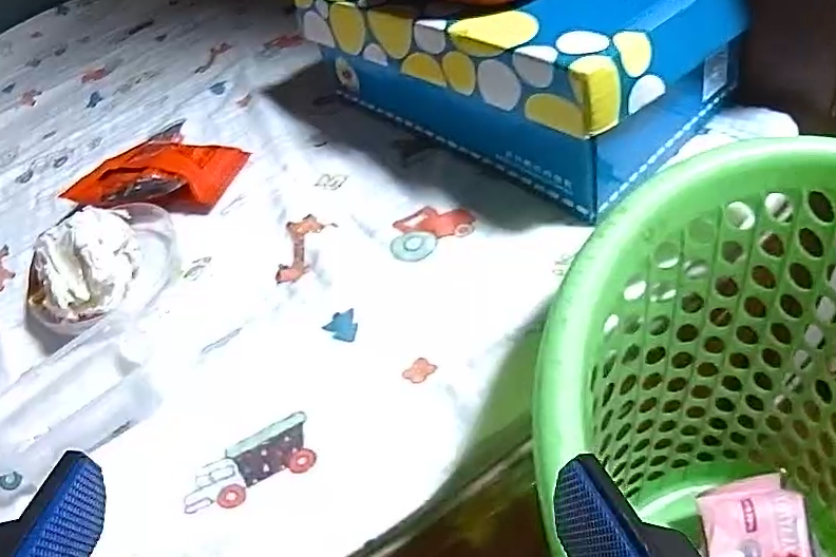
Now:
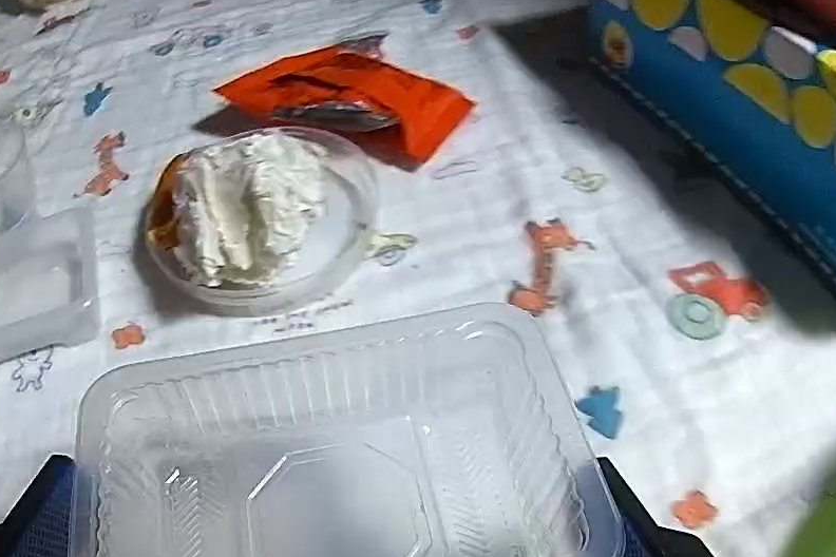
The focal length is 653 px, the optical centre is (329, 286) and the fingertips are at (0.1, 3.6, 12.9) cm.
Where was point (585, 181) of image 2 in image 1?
[331, 182]
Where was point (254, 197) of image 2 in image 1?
[78, 249]
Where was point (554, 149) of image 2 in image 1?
[308, 167]
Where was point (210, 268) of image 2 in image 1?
[66, 306]
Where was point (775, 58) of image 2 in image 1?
[423, 43]
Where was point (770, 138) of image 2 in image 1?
[444, 102]
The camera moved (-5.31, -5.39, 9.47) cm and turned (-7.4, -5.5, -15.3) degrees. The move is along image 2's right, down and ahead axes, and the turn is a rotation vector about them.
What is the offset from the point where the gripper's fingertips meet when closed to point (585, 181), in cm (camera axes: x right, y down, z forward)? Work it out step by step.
In image 1: (331, 182)
Lens distortion: too large to triangulate
Estimated depth ≈ 26.4 cm
Right of the camera ≈ 11.1 cm
Down from the camera ≈ -4.5 cm
From the fingertips = (right, down, depth) - fingertips = (11.1, -4.5, 26.4) - (0.1, 3.6, 12.9) = (11.0, -8.1, 13.5) cm
Between the fingers? no
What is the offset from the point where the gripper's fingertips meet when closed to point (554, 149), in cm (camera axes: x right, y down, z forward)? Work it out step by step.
In image 1: (308, 167)
Lens distortion: too large to triangulate
Estimated depth ≈ 28.0 cm
Right of the camera ≈ 10.3 cm
Down from the camera ≈ -6.3 cm
From the fingertips = (right, down, depth) - fingertips = (10.3, -6.3, 28.0) - (0.1, 3.6, 12.9) = (10.2, -9.9, 15.1) cm
Between the fingers? no
